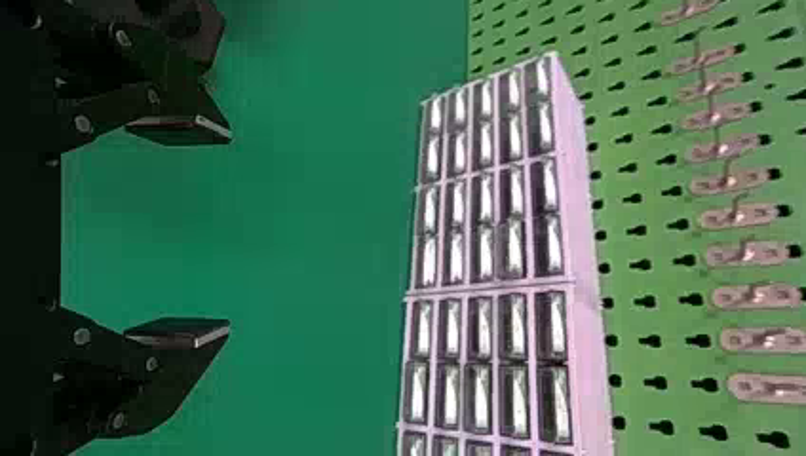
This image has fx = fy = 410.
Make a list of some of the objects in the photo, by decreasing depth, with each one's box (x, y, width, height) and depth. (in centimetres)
metal pegboard hook: [720, 156, 18, 34], 52.4 cm
metal pegboard hook: [726, 192, 23, 32], 50.5 cm
green pegboard: [468, 0, 338, 456], 49.4 cm
metal pegboard hook: [734, 236, 21, 26], 48.6 cm
metal pegboard hook: [743, 281, 29, 23], 46.8 cm
metal pegboard hook: [743, 327, 44, 21], 45.2 cm
metal pegboard hook: [758, 382, 48, 15], 43.7 cm

